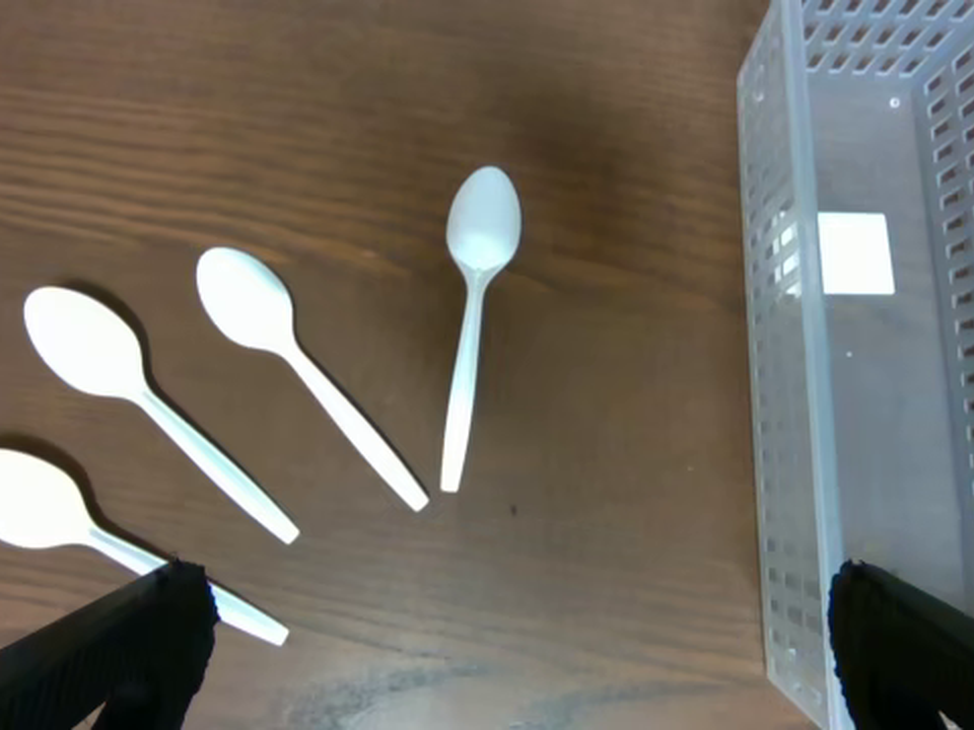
Suppose the planner flips the frame vertically. Which side, right or left, holds the white container @ (952, 424)? Answer: right
Would the white container @ (952, 424) get closer to the centre if the camera's view shifted left? Answer: no
